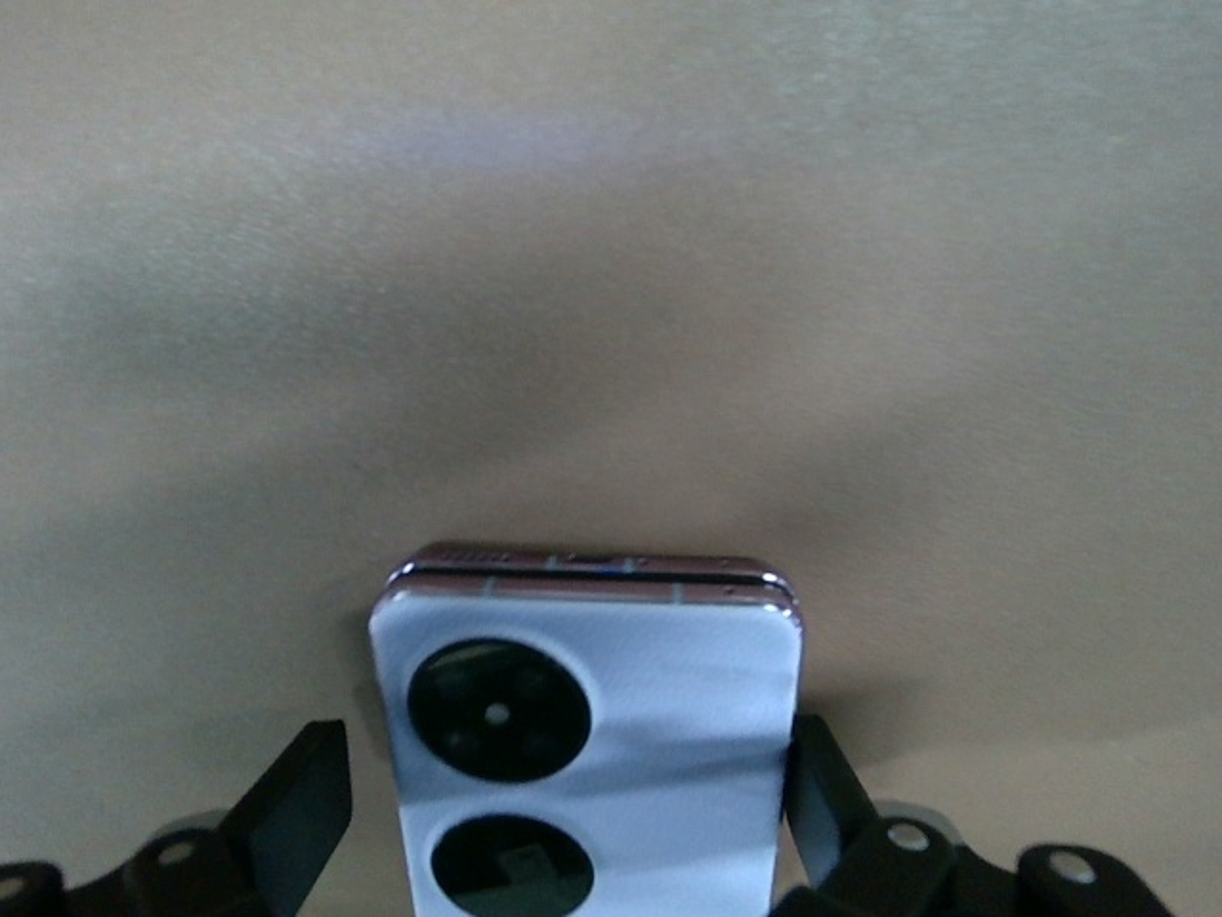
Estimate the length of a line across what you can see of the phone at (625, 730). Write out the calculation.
True size ≈ 7.0 cm
Opposite edges: (390, 730), (789, 730)
Size in the image = 789 - 390 = 399 px
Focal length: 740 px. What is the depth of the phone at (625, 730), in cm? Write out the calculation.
Distance = focal length × true size / size in the image = 740 × 7.0 / 399 = 13.0 cm
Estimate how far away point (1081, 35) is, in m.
0.099
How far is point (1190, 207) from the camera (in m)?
0.106
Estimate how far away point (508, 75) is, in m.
0.105
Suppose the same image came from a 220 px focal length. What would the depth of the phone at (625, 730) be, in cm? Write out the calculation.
Distance = focal length × true size / size in the image = 220 × 7.0 / 399 = 3.9 cm
